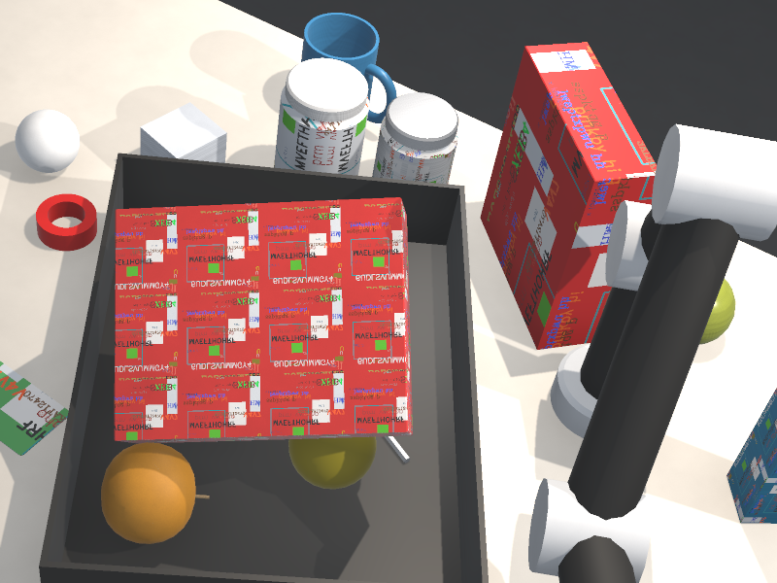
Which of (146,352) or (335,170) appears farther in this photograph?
(335,170)

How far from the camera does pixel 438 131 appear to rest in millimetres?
1186

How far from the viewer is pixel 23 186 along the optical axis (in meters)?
1.209

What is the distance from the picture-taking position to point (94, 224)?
1.168 meters

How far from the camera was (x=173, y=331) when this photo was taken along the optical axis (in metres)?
0.940

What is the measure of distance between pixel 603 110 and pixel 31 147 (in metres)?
0.500

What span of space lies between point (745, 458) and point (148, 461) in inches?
18.36

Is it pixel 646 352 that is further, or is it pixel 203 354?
pixel 203 354

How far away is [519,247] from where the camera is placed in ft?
3.849

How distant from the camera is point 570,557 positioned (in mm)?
881

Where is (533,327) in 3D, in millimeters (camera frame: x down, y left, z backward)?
(31, -126, -1162)

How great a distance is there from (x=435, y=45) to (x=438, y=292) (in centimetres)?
152.9

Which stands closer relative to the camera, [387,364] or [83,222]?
[387,364]

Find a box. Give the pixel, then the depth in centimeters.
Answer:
(562, 189), 106.9 centimeters

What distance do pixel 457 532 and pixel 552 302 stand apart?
21.4 centimetres

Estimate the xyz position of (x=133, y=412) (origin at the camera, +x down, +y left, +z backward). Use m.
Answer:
(0.084, 0.177, -0.934)

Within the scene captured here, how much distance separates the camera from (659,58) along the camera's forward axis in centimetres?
270.4

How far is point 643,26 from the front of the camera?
2.770 metres
